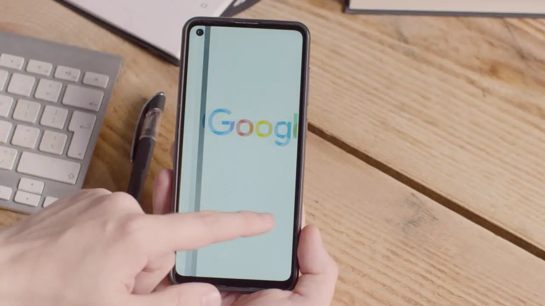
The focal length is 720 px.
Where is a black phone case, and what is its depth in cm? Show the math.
Position in the image: (302, 139)
Edge pixels: (241, 19), (252, 291)
Size in pixels = √((252 - 241)² + (291 - 19)²) = 272 px
Actual size ≈ 17.0 cm
Depth = focal length × actual size / size in pixels = 720 × 17.0 / 272 = 45.0 cm
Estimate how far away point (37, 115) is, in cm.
47.2
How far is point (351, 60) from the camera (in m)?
0.505
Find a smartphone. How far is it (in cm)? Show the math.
Position in the image: (242, 145)
Edge pixels: (240, 290), (242, 19)
Size in pixels = √((242 - 240)² + (290 - 19)²) = 271 px
Actual size ≈ 16.9 cm
Depth = focal length × actual size / size in pixels = 720 × 16.9 / 271 = 44.9 cm
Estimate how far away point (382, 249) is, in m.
0.463
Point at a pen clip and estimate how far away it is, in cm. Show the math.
Position in the image: (140, 125)
Edge pixels: (130, 162), (159, 92)
Size in pixels = √((159 - 130)² + (162 - 92)²) = 76 px
Actual size ≈ 4.9 cm
Depth = focal length × actual size / size in pixels = 720 × 4.9 / 76 = 46.4 cm
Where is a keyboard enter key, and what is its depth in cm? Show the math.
Position in the image: (81, 134)
Edge pixels: (76, 159), (84, 112)
Size in pixels = √((84 - 76)² + (159 - 112)²) = 48 px
Actual size ≈ 3.1 cm
Depth = focal length × actual size / size in pixels = 720 × 3.1 / 48 = 46.5 cm
